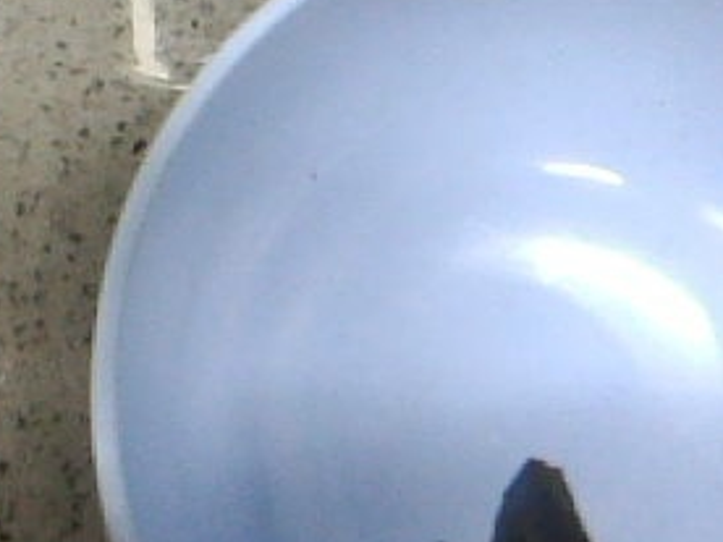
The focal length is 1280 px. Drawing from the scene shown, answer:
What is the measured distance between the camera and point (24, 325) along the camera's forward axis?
0.20m

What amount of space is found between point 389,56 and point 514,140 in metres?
0.03

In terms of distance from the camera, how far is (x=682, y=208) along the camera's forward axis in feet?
0.70

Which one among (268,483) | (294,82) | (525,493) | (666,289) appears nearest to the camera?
(525,493)

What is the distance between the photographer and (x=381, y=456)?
207 millimetres

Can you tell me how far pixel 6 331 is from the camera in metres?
0.20

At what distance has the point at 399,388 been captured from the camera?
8.32 inches

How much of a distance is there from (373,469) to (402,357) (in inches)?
0.77

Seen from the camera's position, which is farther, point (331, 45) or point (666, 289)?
point (666, 289)

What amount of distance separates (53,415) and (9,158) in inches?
1.71

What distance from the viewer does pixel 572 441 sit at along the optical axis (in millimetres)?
217

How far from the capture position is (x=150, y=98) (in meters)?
0.22

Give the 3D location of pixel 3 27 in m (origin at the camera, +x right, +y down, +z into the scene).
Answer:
(-0.060, -0.041, 0.214)

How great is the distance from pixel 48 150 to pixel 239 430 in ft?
0.19

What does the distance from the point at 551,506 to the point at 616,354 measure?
11.4 cm

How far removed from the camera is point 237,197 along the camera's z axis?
0.18 meters

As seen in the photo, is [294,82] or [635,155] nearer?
[294,82]

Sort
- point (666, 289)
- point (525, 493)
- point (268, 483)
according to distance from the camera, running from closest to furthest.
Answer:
1. point (525, 493)
2. point (268, 483)
3. point (666, 289)

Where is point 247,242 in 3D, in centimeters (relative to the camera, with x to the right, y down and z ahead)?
(-1.6, -0.4, 18.5)

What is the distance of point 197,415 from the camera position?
0.18m

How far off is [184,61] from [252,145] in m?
0.05

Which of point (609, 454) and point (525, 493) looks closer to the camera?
point (525, 493)

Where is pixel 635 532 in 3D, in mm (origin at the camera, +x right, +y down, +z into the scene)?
(44, 43, 214)
